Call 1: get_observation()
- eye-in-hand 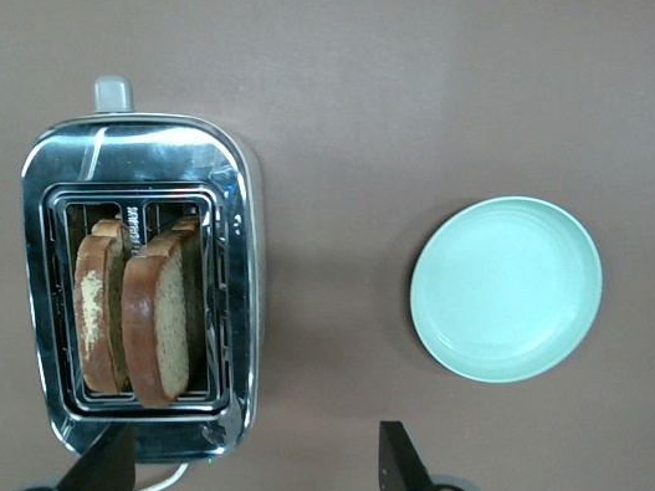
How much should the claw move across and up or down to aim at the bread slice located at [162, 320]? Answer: Correction is 0.065 m left and 0.012 m up.
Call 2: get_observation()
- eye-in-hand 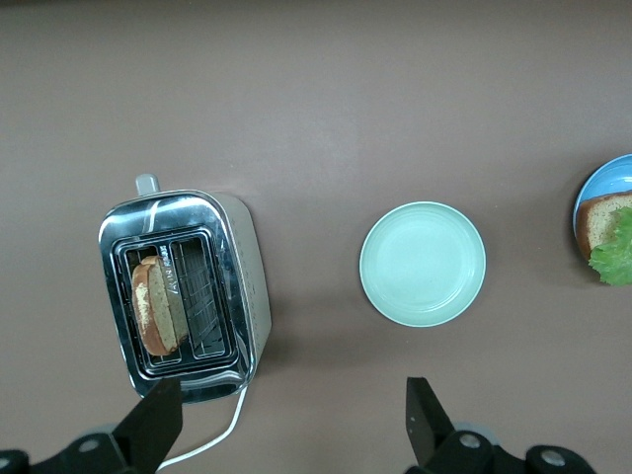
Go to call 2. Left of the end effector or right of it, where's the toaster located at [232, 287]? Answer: I'm going with left.
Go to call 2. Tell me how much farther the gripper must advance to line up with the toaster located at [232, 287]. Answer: Something like 0.271 m.
